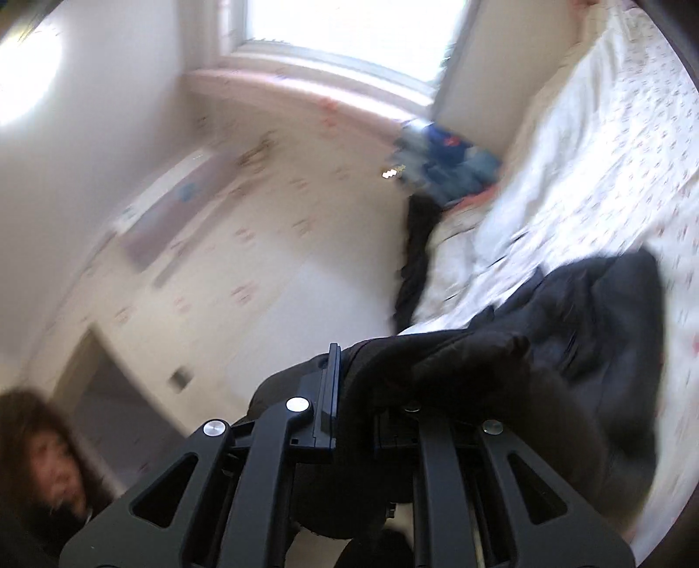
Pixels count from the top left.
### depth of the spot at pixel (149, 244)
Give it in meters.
About 1.33 m.

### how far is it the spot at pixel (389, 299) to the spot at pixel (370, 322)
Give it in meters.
About 0.16 m.

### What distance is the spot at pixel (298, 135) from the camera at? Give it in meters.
About 1.52 m.

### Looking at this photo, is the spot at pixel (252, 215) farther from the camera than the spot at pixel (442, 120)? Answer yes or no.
Yes.

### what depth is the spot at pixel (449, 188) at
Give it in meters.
About 1.14 m.

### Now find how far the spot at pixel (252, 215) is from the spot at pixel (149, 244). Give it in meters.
About 0.71 m.

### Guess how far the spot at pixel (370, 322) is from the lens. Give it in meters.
About 1.31 m.

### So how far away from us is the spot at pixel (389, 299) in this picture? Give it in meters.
About 1.37 m.

